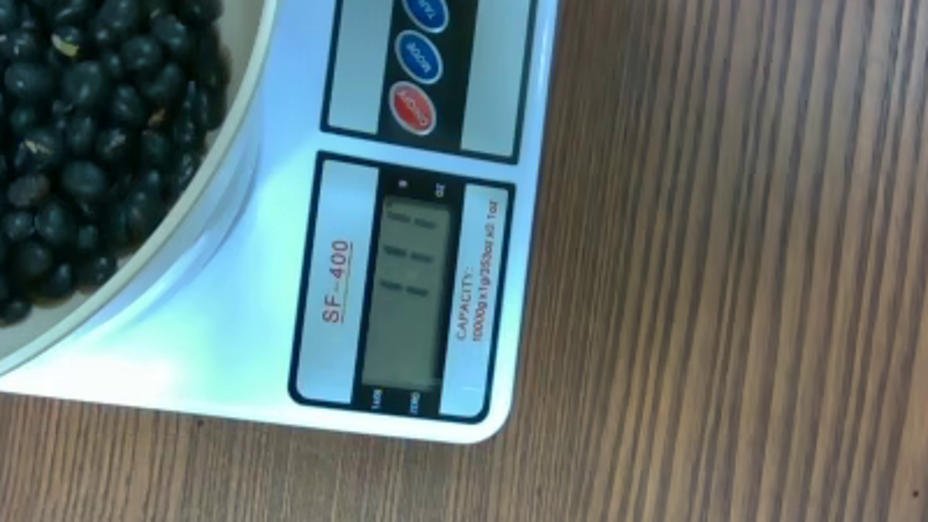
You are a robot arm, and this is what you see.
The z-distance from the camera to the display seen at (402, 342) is 8.1 inches.
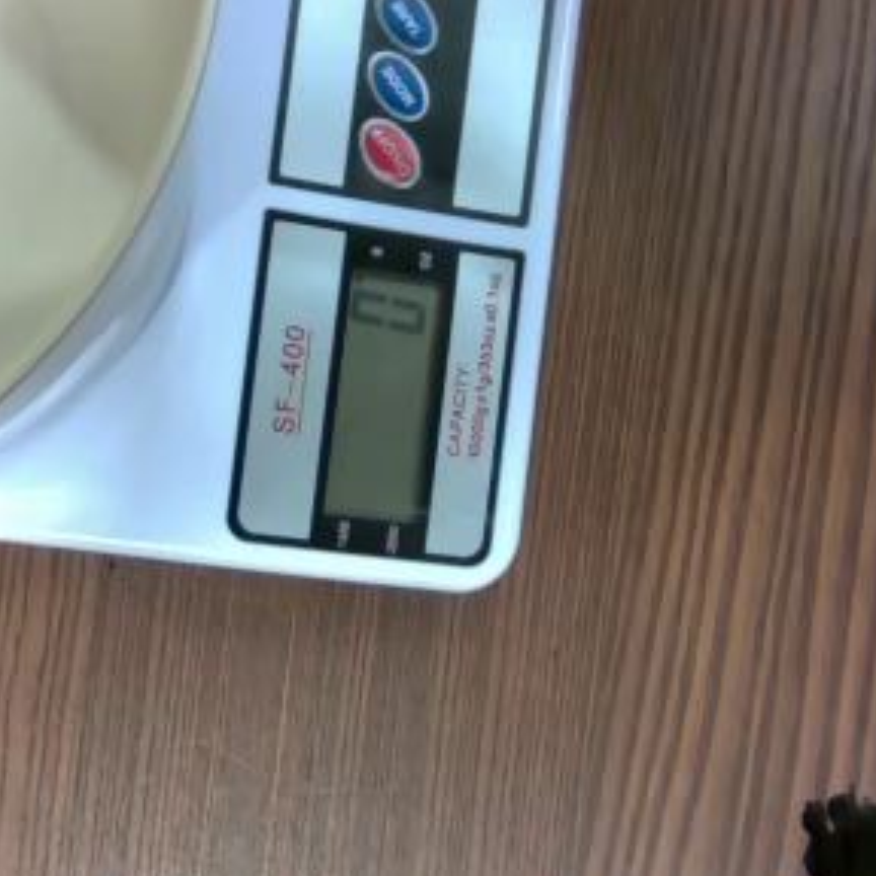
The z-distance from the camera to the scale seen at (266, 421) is 7.9 inches.
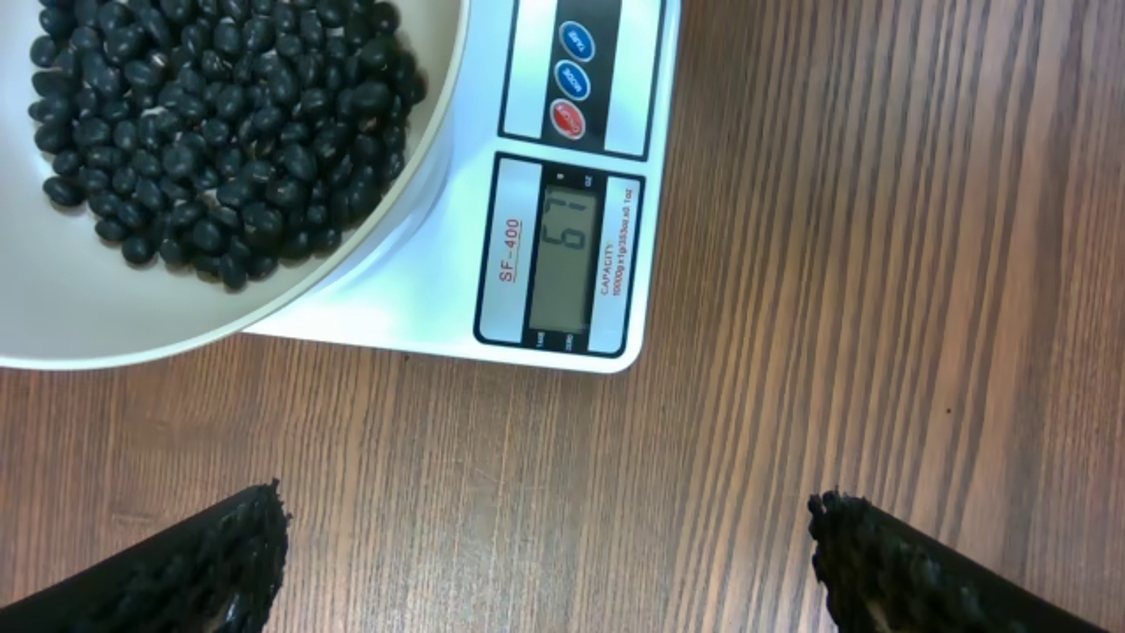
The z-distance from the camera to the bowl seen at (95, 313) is 5.9 inches.
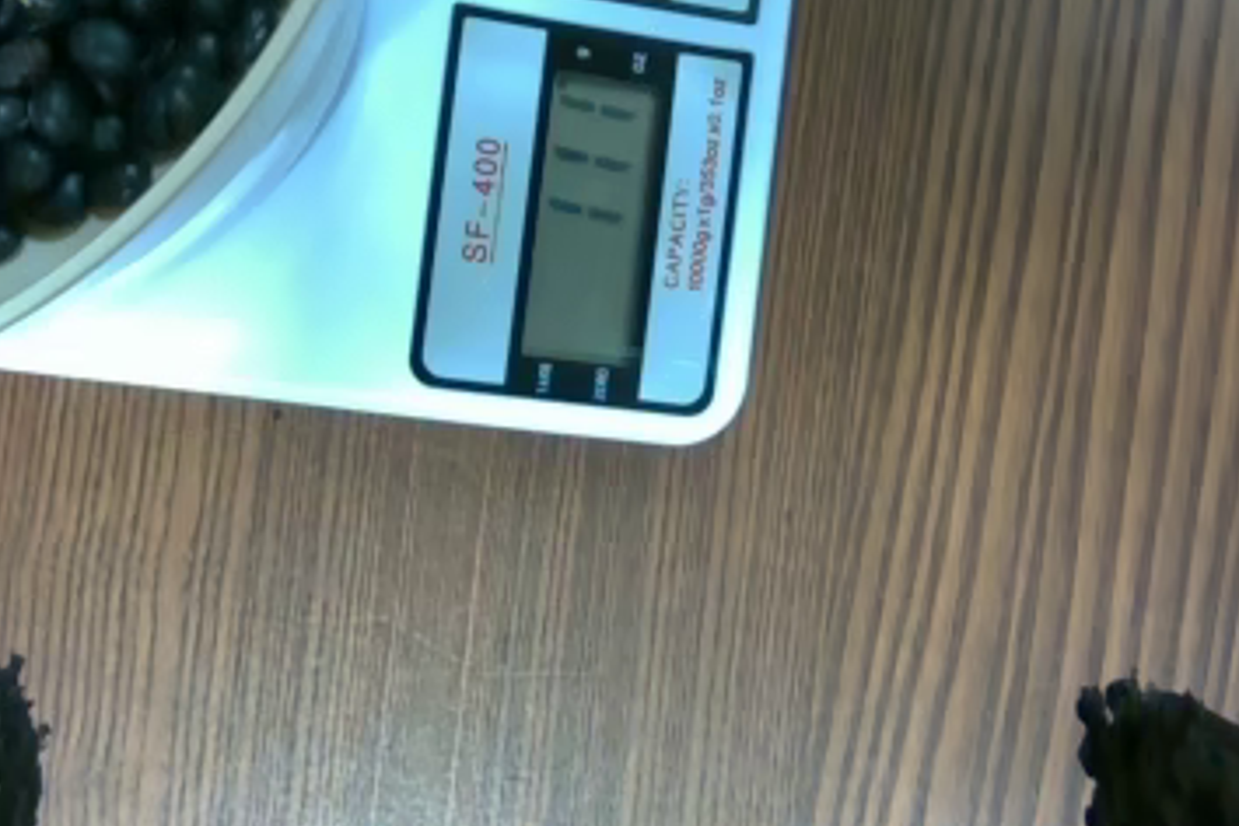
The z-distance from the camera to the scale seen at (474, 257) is 7.9 inches.
